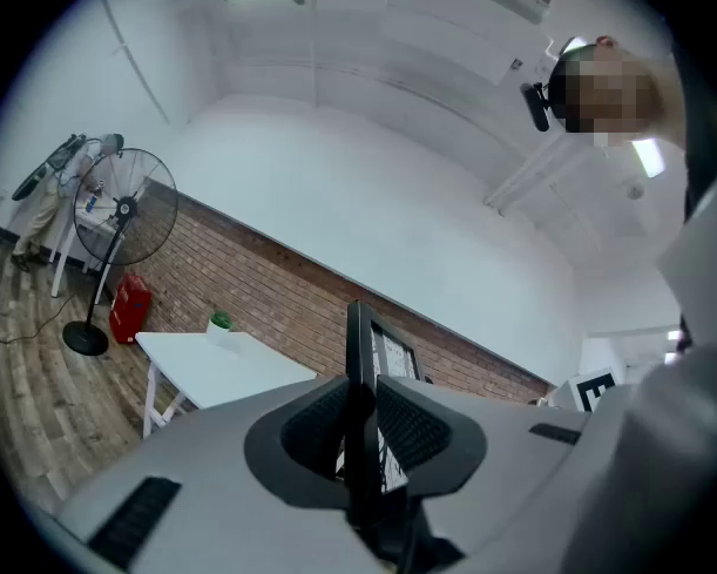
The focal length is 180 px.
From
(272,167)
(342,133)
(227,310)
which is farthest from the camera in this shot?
(342,133)

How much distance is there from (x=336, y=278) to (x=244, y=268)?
708 mm

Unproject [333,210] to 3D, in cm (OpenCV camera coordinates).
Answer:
(-17.9, -55.3, 121.8)

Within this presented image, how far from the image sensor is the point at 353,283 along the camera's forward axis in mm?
1270

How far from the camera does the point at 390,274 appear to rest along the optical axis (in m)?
1.166

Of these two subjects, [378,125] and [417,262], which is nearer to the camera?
[417,262]

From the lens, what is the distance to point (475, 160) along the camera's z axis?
4.339 ft

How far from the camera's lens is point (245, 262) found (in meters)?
1.220

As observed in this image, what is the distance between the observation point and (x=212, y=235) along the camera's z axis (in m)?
1.229

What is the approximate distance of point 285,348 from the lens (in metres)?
1.133

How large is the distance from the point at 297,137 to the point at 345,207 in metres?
0.976

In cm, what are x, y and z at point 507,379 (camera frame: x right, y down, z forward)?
(136.2, 85.3, 122.1)

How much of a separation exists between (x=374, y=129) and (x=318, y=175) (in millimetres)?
875

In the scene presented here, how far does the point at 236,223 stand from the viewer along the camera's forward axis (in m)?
1.269

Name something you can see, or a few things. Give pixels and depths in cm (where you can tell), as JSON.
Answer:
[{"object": "small green plant", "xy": [220, 323], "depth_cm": 70.5}, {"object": "red canister", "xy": [130, 309]}, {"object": "standing fan", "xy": [123, 207]}, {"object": "table", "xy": [224, 360], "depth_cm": 63.1}]

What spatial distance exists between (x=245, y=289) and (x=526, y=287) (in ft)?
7.802

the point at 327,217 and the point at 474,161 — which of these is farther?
the point at 474,161

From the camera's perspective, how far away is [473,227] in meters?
1.313
